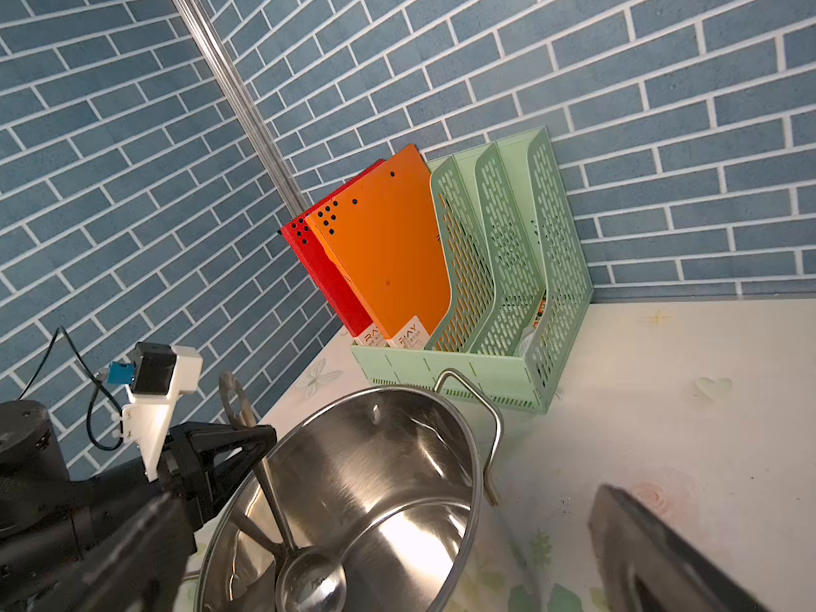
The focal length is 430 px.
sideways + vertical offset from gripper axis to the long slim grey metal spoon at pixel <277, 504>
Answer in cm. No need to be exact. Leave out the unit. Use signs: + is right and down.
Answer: [-10, 32]
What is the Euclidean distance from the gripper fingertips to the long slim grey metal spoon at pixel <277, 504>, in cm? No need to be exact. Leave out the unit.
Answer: 41
